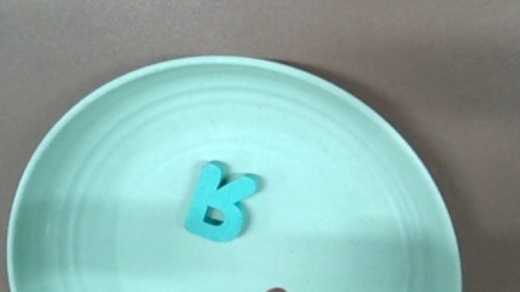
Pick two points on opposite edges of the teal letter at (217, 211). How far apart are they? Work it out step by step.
True size ≈ 2.8 cm
Edges: (208, 239), (229, 181)
Apparent size = √((229 − 208)² + (239 − 181)²) = 62 px
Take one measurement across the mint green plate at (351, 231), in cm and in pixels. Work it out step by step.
True size ≈ 19.1 cm
Edges: (8, 235), (451, 229)
Apparent size = √((451 − 8)² + (235 − 229)²) = 443 px
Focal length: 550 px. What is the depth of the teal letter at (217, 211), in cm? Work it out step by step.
Distance from the camera = focal length × true size ÷ apparent size = 550 × 2.8 ÷ 62 = 24.8 cm
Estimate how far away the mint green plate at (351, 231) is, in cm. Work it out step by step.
Distance from the camera = focal length × true size ÷ apparent size = 550 × 19.1 ÷ 443 = 23.7 cm
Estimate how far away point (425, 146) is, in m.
0.242
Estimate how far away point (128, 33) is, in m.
0.243
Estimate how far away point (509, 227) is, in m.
0.247
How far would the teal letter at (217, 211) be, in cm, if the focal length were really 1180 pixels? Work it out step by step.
Distance from the camera = focal length × true size ÷ apparent size = 1180 × 2.8 ÷ 62 = 53.3 cm
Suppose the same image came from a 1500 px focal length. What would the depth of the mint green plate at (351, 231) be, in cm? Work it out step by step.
Distance from the camera = focal length × true size ÷ apparent size = 1500 × 19.1 ÷ 443 = 64.7 cm
